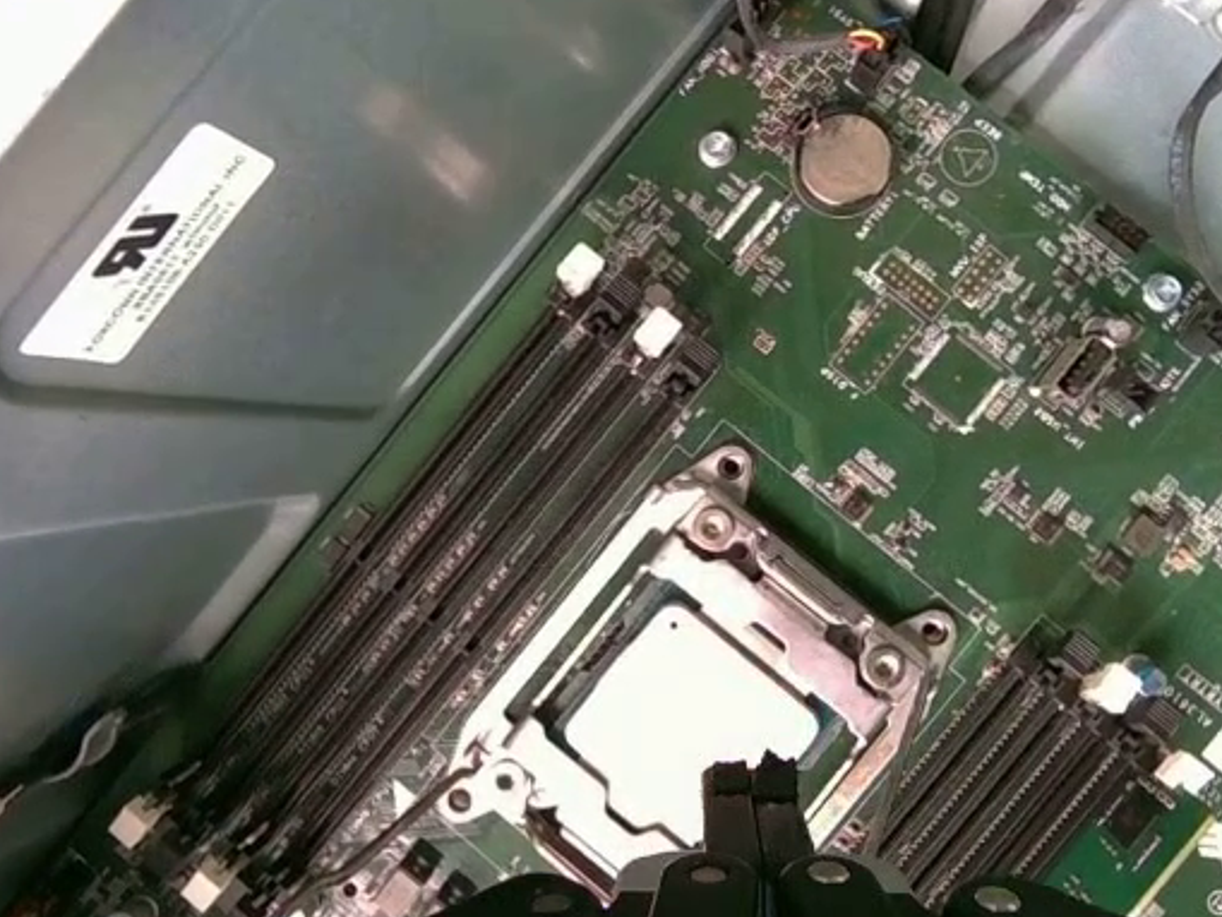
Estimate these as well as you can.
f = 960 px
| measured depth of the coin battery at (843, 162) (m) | 0.20 |
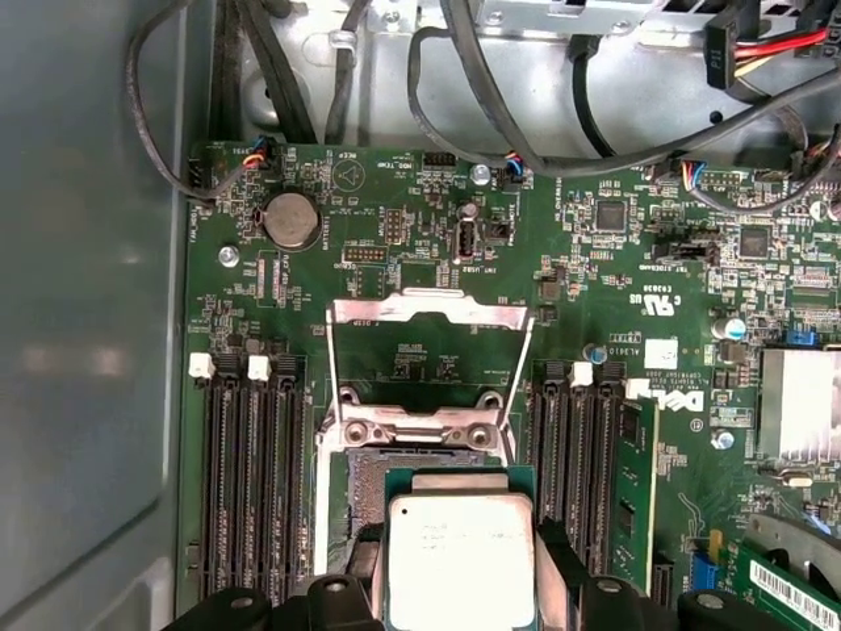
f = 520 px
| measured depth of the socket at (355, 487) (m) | 0.20 |
